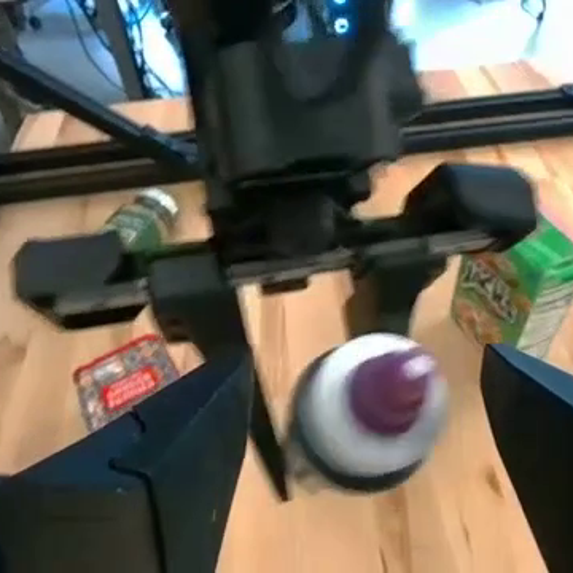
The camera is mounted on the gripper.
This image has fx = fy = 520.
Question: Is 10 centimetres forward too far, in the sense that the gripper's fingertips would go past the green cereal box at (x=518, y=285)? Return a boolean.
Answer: false

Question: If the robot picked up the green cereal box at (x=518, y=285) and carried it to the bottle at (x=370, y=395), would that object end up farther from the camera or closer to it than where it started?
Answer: closer

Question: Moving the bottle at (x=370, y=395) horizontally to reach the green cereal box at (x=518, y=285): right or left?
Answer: right

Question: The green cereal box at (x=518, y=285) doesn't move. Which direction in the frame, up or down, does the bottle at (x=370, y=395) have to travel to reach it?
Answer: up

